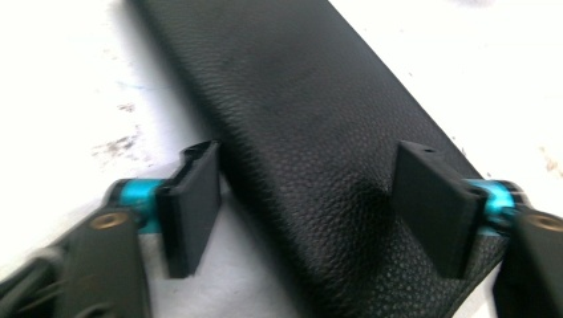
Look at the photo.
- depth of the surface at 316,77 relative to the surface at 258,166, how much more
- Approximately 3.6 centimeters
- What depth would a depth sensor at the camera report for the surface at 494,175?
- Approximately 14.7 centimeters
- What's the distance from my viewpoint to the surface at 109,227?
- Approximately 6.1 centimeters
